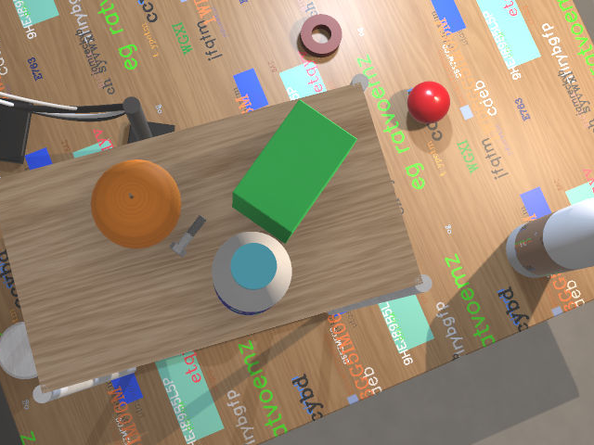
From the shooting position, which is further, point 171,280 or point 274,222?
point 171,280

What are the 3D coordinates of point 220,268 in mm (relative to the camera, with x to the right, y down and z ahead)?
(-52, 31, 562)

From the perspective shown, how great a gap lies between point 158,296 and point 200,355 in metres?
0.61

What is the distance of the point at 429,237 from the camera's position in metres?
1.31

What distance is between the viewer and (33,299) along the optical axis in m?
0.65

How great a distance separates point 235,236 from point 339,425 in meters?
1.38

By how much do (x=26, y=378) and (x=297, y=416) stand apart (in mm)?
407

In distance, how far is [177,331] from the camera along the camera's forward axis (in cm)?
66.0

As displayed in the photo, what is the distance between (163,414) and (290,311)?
0.64m

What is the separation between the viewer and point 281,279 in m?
0.56

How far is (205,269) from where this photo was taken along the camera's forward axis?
2.193 ft

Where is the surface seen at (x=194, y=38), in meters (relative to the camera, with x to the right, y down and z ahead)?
(-0.165, -0.297, 1.330)

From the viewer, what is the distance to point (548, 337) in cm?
193.8

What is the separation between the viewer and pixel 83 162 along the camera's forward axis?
0.67 m

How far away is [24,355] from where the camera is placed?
1204 mm

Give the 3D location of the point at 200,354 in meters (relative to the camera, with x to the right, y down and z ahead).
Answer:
(-0.147, 0.202, 1.260)

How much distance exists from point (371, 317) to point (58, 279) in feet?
2.33

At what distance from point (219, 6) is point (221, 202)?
0.75 meters

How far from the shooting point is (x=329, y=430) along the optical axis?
1.87 meters
